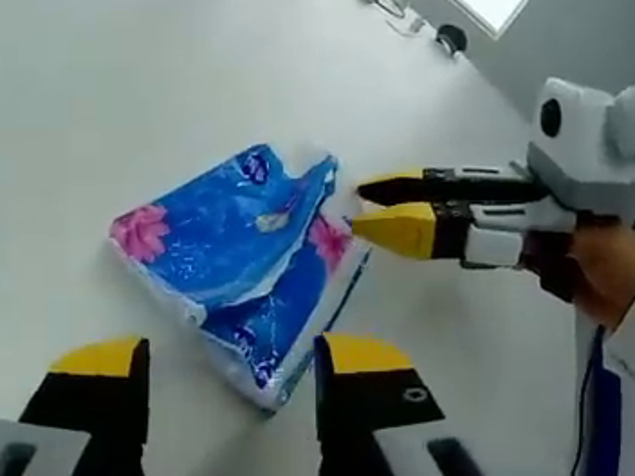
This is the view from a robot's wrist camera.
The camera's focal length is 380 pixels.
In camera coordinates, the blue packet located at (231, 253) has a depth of 6.9 inches.
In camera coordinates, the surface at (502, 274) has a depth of 15.1 inches.
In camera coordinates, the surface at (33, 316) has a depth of 4.6 inches.
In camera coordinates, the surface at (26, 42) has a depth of 6.7 inches.
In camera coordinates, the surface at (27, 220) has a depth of 5.2 inches.
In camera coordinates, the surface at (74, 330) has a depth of 4.9 inches.
